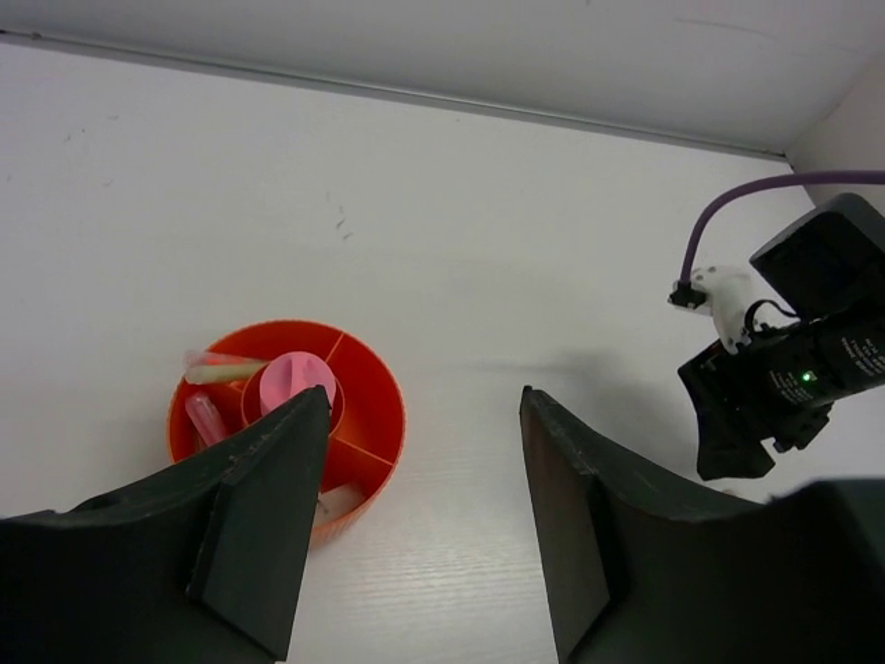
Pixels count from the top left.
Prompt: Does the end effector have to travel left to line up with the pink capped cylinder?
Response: yes

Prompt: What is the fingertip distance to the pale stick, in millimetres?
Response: 233 mm

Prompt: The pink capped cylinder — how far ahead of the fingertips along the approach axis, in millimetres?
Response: 87 mm

